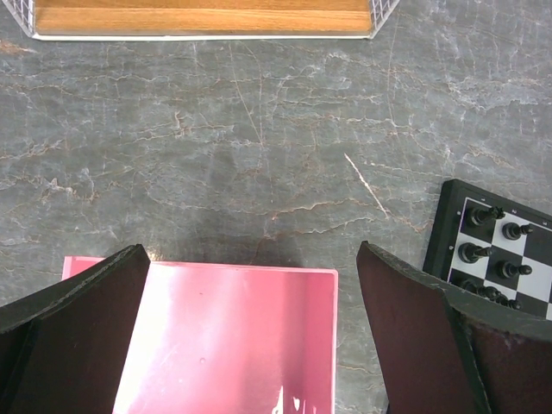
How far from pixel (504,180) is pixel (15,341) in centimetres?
About 40.1 cm

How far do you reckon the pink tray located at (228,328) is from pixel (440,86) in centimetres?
About 29.7 cm

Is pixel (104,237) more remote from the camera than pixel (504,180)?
No

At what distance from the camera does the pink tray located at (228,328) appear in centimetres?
About 28.9 cm

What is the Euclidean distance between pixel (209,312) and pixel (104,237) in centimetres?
About 10.1 cm

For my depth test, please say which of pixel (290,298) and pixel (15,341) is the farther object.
Pixel (290,298)

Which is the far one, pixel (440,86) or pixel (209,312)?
Pixel (440,86)

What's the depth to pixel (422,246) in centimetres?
About 33.6 cm

